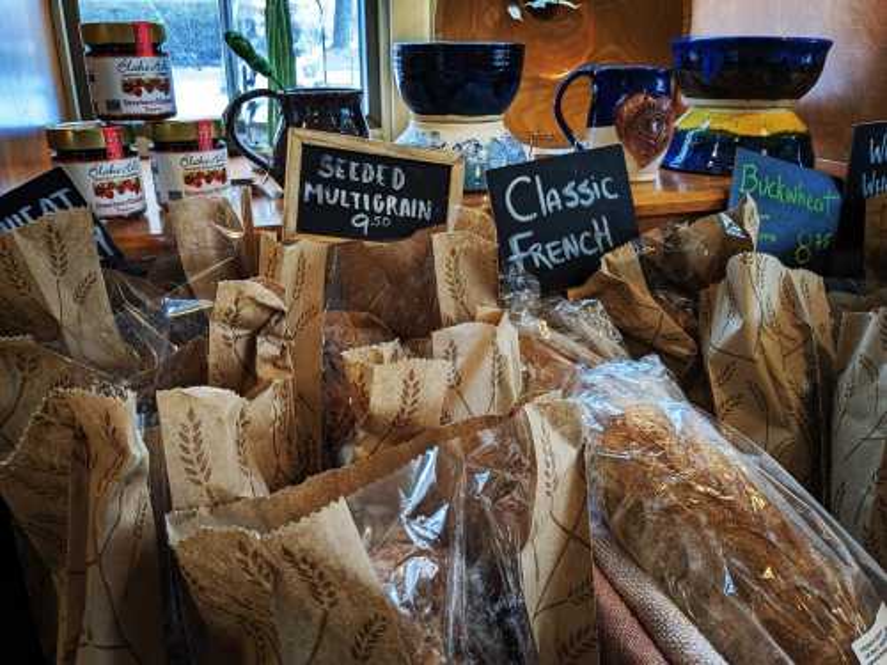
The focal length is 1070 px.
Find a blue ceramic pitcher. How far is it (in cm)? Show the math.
Pixel: (625, 112)
Opposite edges: (577, 68), (664, 151)
Size in the image = √((664 - 577)² + (151 - 68)²) = 120 px
Real size ≈ 12.1 cm
Depth = focal length × real size / size in the image = 1070 × 12.1 / 120 = 107.9 cm
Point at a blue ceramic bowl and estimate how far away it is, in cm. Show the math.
Pixel: (749, 66)
Opposite edges: (675, 68), (824, 64)
Size in the image = √((824 - 675)² + (68 - 64)²) = 149 px
Real size ≈ 15.0 cm
Depth = focal length × real size / size in the image = 1070 × 15.0 / 149 = 107.7 cm
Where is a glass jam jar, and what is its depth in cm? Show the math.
Pixel: (128, 71)
Opposite edges: (107, 23), (151, 119)
Size in the image = √((151 - 107)² + (119 - 23)²) = 106 px
Real size ≈ 9.6 cm
Depth = focal length × real size / size in the image = 1070 × 9.6 / 106 = 96.9 cm
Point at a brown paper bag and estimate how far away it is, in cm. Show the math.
Pixel: (772, 360)
Opposite edges: (749, 254), (815, 493)
Size in the image = √((815 - 749)² + (493 - 254)²) = 248 px
Real size ≈ 21.5 cm
Depth = focal length × real size / size in the image = 1070 × 21.5 / 248 = 92.8 cm
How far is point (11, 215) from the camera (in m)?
0.846
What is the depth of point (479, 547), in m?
0.744
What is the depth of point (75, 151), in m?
0.905
